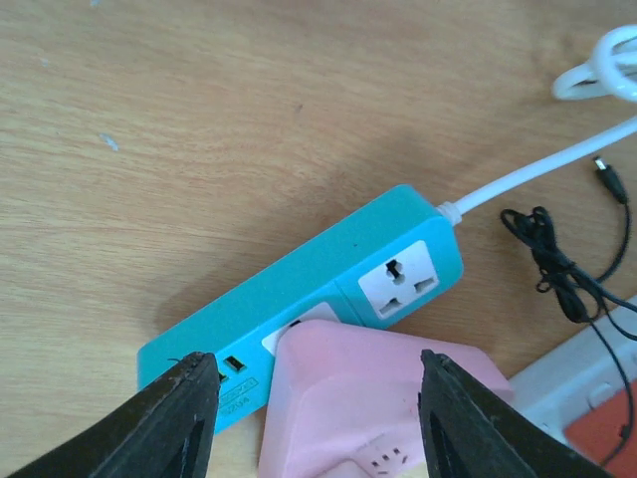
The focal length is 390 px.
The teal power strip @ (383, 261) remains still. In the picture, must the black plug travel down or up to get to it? down
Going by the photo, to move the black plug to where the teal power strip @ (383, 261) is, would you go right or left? left
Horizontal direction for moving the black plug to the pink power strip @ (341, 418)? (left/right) left
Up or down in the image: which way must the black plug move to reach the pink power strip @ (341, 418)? down
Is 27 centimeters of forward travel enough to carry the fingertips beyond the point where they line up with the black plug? yep
